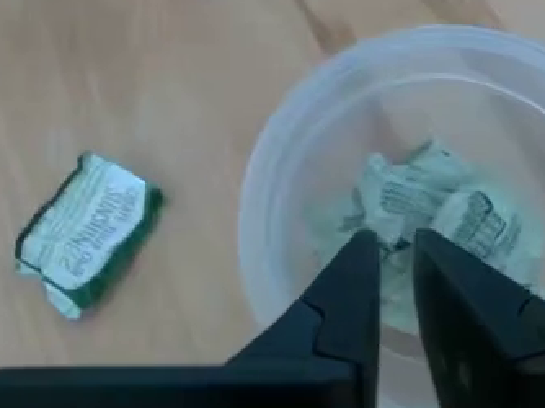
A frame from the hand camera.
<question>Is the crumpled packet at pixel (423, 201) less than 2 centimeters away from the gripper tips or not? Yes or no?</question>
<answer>No</answer>
